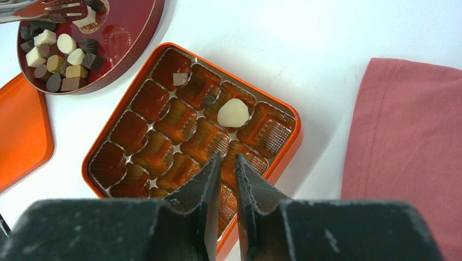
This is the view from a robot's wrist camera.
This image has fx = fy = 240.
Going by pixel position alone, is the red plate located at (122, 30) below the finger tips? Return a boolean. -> False
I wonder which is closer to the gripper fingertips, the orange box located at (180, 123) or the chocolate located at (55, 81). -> orange box
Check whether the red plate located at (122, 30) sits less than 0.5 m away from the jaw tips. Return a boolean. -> True
